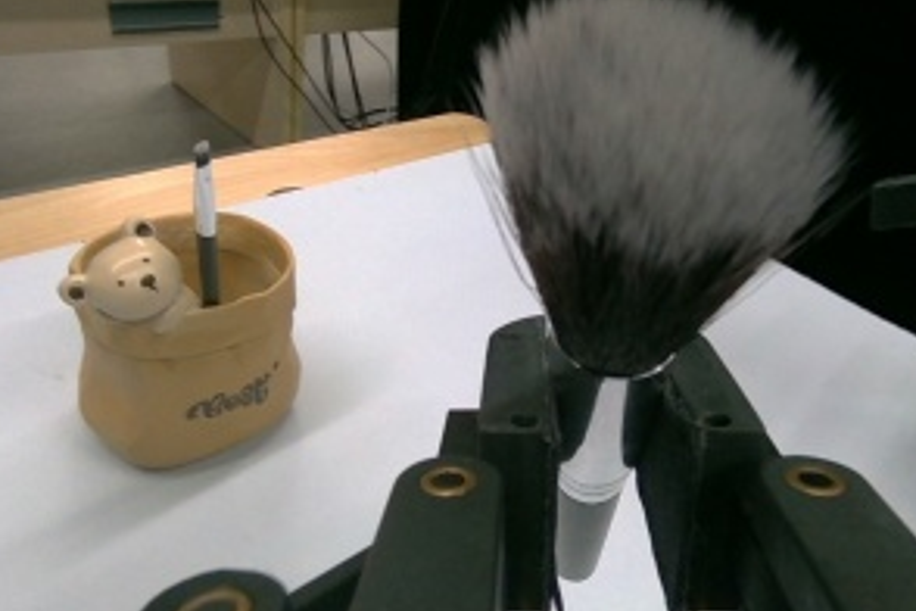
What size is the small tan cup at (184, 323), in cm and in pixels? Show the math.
True size ≈ 9.9 cm
Edges: (168, 216), (205, 457)
Size in pixels = √((205 - 168)² + (457 - 216)²) = 244 px
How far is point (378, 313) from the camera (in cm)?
37.8
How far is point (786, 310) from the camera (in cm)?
47.3
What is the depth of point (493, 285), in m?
0.421
